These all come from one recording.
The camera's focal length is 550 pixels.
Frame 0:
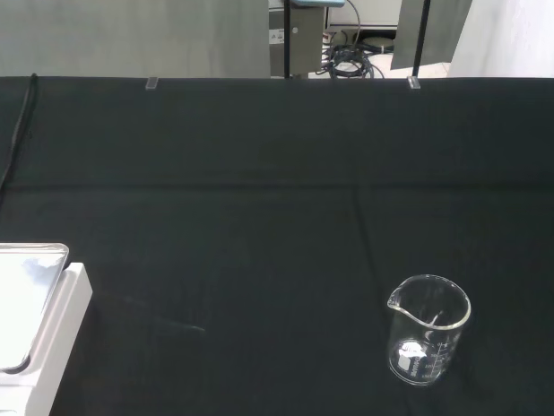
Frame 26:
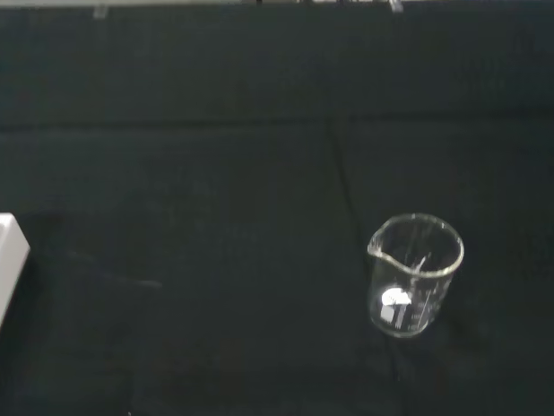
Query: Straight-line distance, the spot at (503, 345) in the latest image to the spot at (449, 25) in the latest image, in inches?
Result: about 22.9 in
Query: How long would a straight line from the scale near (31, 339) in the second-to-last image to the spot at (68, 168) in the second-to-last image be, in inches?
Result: about 14.6 in
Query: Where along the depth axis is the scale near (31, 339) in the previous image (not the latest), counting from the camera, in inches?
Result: about 21.0 in
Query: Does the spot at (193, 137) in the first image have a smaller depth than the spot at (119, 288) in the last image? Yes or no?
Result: no
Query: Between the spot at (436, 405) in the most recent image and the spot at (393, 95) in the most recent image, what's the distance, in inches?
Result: about 17.4 in
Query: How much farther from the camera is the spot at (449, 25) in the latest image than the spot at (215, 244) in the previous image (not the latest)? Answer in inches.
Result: 6.5 in
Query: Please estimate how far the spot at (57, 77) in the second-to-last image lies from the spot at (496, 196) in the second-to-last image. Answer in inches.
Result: about 32.4 in
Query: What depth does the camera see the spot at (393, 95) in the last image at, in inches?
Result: about 29.7 in
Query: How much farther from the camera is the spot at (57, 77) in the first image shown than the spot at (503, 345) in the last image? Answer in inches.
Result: 22.8 in
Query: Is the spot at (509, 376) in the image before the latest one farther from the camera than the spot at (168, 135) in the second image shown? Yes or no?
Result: no
